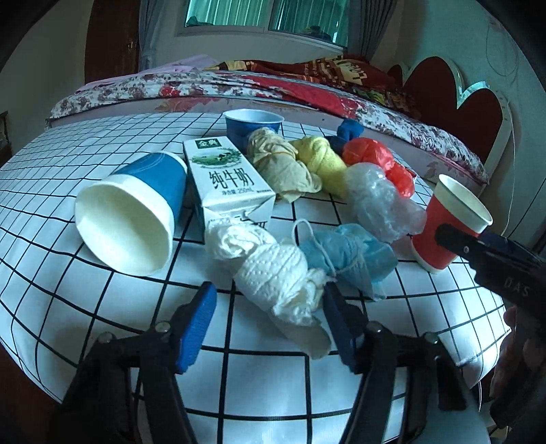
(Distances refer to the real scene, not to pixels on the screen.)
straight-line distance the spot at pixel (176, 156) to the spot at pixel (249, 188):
7 centimetres
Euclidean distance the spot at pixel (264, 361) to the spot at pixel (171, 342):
5 centimetres
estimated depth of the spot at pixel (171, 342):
7 centimetres
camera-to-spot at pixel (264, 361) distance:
10 centimetres
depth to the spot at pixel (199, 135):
31 centimetres
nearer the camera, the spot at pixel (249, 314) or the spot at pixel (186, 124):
the spot at pixel (249, 314)
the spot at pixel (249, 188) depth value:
14 centimetres
